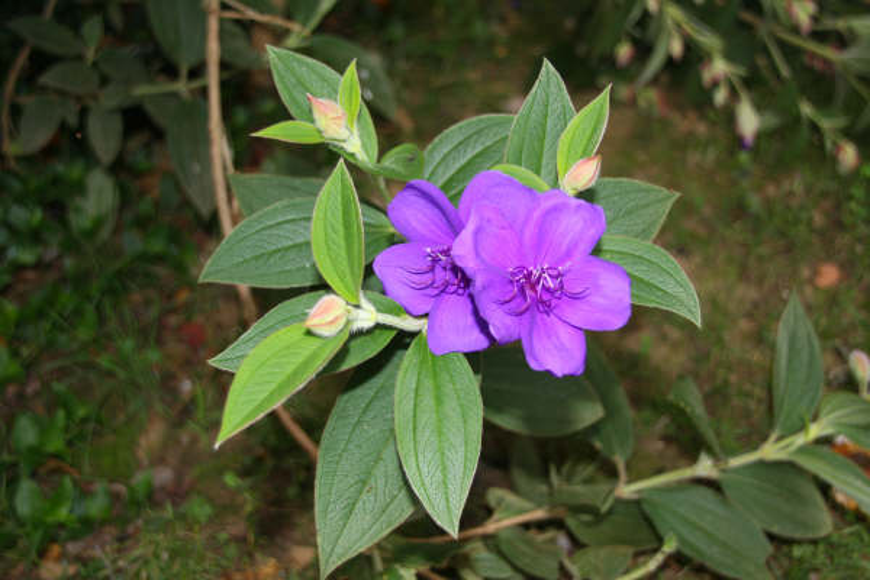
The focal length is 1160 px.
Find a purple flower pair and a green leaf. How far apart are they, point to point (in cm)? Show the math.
Purple flower pair: at (505, 270), depth: about 54.0 cm
Green leaf: at (438, 429), depth: about 57.1 cm
Difference in the image plane: about 8.4 cm
Depth difference = 57.1 - 54.0 = 3.1 cm
Distance = sqrt(difference in the image plane^2 + depth difference^2) = sqrt(8.4^2 + 3.1^2) = 9.0 cm
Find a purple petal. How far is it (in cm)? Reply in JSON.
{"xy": [563, 229], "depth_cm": 54.3}
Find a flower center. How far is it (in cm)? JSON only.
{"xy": [538, 287], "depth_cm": 55.0}
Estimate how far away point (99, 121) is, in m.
0.959
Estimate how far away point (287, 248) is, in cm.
64.0
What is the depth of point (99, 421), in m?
0.906
